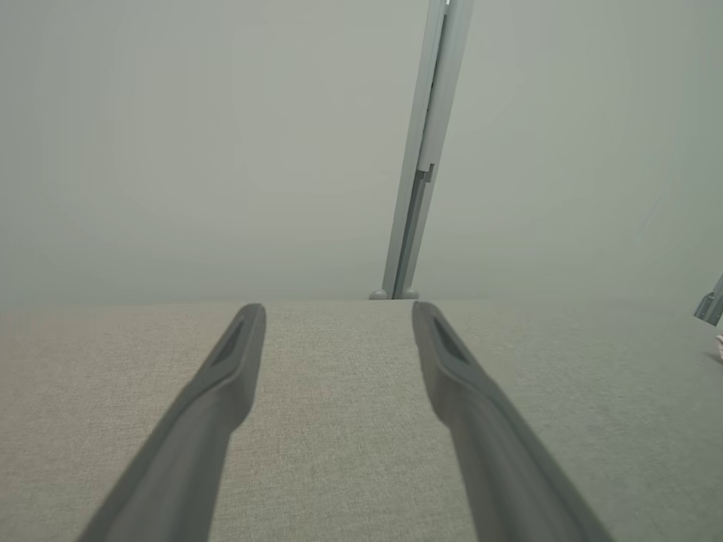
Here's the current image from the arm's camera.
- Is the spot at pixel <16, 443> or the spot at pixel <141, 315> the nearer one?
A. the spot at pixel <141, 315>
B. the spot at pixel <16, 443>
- B
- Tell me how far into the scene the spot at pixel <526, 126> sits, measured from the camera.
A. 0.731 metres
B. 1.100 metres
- A
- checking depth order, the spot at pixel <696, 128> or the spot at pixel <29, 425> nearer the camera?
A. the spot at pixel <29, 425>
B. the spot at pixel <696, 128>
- A
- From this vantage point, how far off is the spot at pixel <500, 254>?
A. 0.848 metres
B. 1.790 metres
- A
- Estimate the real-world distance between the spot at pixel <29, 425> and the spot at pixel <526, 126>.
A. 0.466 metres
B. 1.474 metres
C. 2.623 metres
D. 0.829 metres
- D
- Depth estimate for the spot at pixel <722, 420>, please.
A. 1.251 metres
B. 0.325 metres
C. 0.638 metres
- B
